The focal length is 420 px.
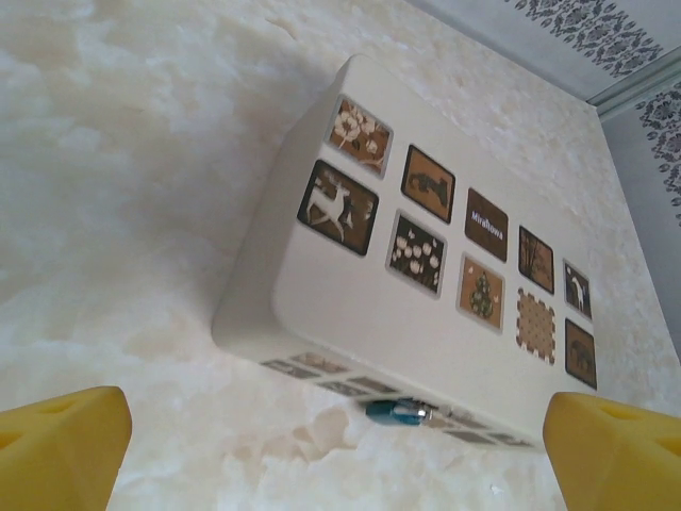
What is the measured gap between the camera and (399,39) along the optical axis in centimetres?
43.0

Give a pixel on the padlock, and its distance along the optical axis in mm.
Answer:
(396, 412), 244 mm

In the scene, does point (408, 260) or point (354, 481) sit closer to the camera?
point (408, 260)

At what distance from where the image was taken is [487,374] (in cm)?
22.5

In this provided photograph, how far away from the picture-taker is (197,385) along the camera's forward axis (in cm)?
22.3

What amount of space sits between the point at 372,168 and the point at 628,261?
0.539 meters

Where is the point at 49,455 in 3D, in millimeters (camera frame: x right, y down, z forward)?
(-48, 33, 70)

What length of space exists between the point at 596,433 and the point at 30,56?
296 millimetres

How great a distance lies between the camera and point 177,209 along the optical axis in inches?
9.66

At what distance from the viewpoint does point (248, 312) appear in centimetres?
19.0

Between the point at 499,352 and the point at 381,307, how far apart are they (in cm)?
8.6

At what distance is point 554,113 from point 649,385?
0.383 m

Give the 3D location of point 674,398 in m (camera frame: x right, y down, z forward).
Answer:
(0.439, 0.180, 0.533)

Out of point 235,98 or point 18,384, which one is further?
point 235,98

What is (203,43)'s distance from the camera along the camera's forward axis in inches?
11.46

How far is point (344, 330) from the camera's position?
0.598ft

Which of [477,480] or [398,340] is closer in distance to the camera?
[398,340]

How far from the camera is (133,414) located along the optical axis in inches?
7.97
